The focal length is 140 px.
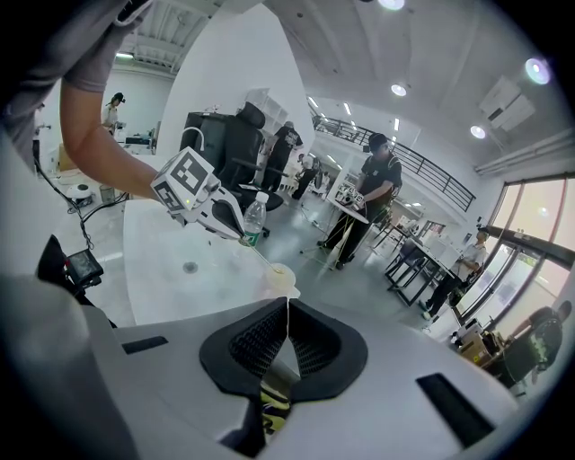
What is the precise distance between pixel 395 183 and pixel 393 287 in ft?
4.669

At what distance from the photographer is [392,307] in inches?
52.31

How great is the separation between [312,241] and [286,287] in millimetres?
1654

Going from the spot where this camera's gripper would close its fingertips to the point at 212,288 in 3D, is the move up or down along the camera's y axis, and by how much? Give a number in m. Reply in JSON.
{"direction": "down", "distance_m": 0.127}

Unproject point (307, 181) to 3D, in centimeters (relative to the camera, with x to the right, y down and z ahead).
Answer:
(47.6, -127.6, 324.9)

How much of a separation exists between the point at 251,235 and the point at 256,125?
119.4 centimetres

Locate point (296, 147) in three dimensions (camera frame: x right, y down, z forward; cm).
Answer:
(14.0, -160.7, 233.8)

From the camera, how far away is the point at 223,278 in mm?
403

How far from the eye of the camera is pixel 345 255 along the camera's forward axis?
1565 mm

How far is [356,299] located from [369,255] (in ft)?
4.863

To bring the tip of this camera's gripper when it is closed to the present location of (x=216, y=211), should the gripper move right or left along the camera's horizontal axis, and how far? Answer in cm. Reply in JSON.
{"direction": "left", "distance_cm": 14.0}

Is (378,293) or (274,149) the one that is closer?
(378,293)

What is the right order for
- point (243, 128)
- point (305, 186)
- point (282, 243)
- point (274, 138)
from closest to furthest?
point (243, 128) → point (282, 243) → point (274, 138) → point (305, 186)

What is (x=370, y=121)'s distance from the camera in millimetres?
4212

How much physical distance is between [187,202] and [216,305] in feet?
1.081

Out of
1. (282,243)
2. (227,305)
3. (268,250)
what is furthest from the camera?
(282,243)

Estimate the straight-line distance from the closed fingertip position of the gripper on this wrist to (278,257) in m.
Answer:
1.276

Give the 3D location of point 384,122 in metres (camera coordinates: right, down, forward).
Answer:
(3.959, -4.505, 3.951)

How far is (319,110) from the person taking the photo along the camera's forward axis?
15.766 ft

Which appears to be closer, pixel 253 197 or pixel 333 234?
pixel 253 197

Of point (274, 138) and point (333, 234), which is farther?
point (274, 138)

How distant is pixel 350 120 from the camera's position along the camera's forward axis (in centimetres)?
453.6

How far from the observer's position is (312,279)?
1287 mm

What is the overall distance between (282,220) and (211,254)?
5.572ft

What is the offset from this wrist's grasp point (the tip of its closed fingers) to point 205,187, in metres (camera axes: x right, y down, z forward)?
(-0.137, -0.131, 0.101)

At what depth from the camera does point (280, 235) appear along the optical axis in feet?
5.635

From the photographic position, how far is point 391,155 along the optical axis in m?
1.082
